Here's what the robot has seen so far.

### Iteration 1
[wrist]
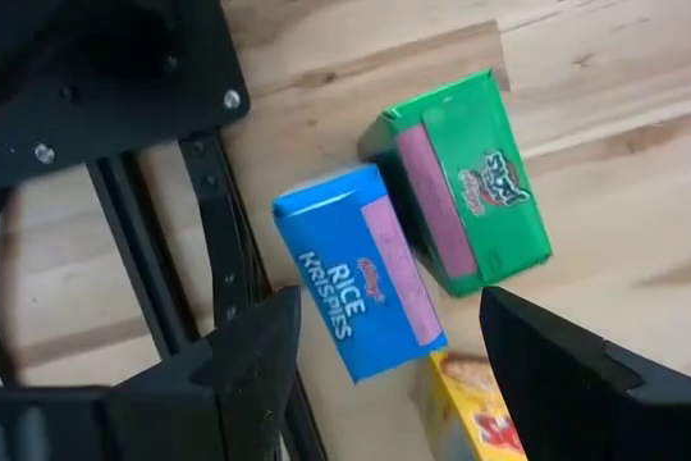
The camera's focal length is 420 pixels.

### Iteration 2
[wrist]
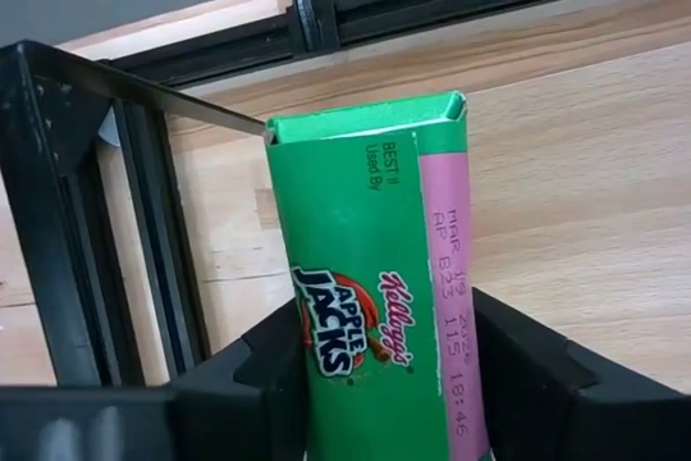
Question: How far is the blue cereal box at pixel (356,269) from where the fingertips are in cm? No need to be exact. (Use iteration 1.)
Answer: About 3 centimeters straight-line.

